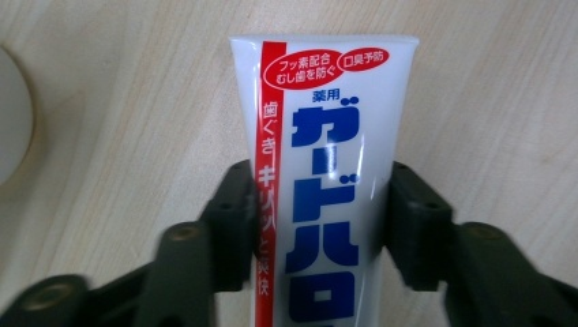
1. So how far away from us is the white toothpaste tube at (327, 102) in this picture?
The depth of the white toothpaste tube at (327, 102) is 3.0 inches.
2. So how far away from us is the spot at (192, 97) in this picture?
The depth of the spot at (192, 97) is 4.4 inches.
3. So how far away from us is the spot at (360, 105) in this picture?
The depth of the spot at (360, 105) is 3.0 inches.
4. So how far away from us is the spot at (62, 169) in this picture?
The depth of the spot at (62, 169) is 4.5 inches.
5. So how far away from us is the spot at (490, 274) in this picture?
The depth of the spot at (490, 274) is 2.2 inches.
